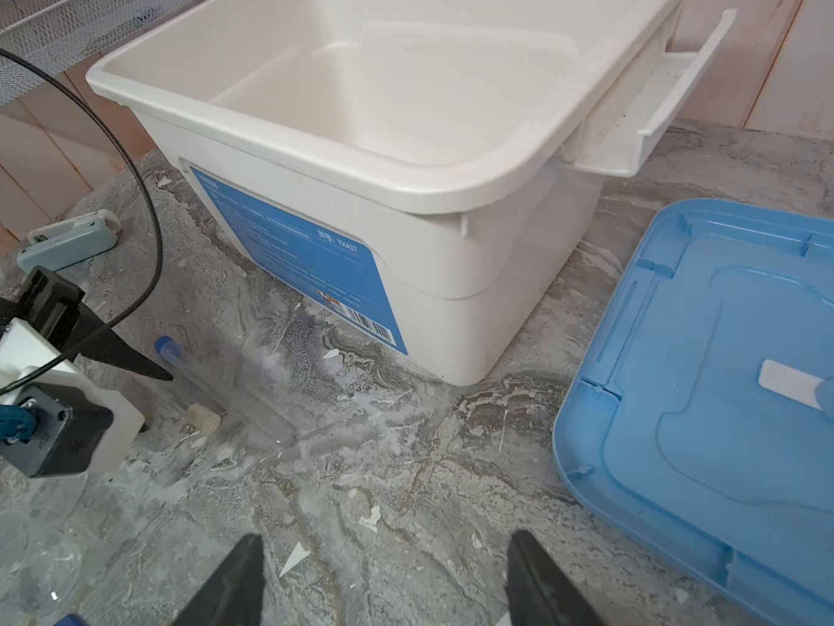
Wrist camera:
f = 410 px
fingertip plane to the blue lid at (774, 428) = 0.106 m
the white bin at (394, 118) lateral position vs fingertips = 0.016 m to the right
the blue lid at (774, 428) horizontal offset from tool tip = 0.212 m to the right
fingertip plane to the white bin at (394, 118) = 0.393 m
Cam view up-or-down from the gripper axis for the white bin at (394, 118) = up
